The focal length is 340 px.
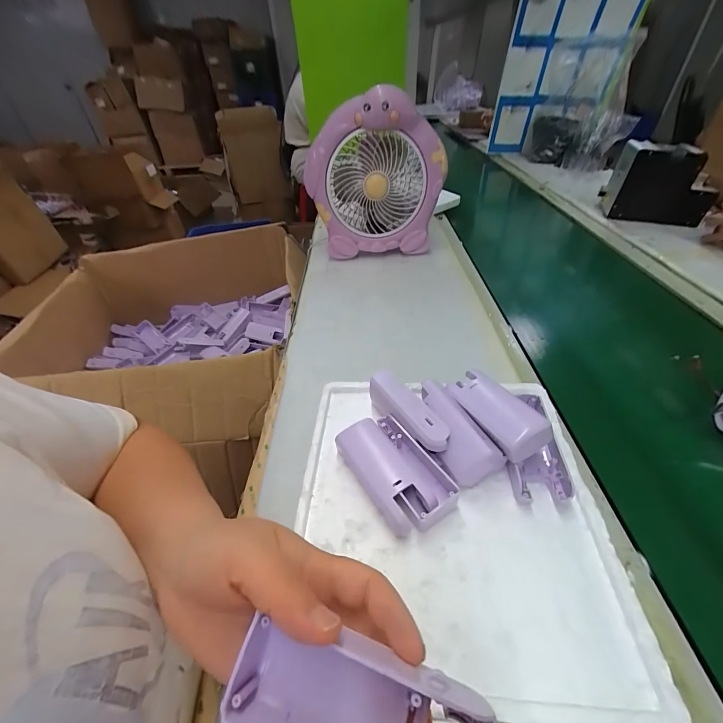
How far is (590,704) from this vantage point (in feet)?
0.661

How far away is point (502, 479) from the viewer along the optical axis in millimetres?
316

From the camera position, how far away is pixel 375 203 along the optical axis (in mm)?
670

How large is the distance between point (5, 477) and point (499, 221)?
1603 mm

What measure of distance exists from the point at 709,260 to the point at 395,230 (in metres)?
0.597

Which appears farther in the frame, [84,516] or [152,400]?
[152,400]

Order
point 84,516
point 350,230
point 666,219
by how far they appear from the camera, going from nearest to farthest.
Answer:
point 84,516, point 350,230, point 666,219

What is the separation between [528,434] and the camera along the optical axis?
0.936 feet

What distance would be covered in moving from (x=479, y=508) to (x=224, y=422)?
39.0 centimetres

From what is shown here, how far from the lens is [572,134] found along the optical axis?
1.174 meters

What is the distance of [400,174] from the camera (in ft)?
2.145

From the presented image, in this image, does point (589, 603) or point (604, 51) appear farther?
point (604, 51)

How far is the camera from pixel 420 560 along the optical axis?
26.7 centimetres

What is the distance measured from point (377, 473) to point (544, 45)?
1.577m

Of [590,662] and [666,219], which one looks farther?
[666,219]

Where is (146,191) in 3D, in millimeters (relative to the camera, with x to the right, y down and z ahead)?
(-1221, -966, 1920)

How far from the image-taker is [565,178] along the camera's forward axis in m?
1.084

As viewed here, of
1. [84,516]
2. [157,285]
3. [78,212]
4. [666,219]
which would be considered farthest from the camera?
[78,212]

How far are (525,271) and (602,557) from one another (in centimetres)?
150.7

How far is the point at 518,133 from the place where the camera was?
1.321 m

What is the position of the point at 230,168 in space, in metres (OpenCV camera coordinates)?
(-0.936, -1.388, 2.425)

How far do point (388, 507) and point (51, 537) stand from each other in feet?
0.697

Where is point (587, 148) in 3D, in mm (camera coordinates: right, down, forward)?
(745, -702, 1114)
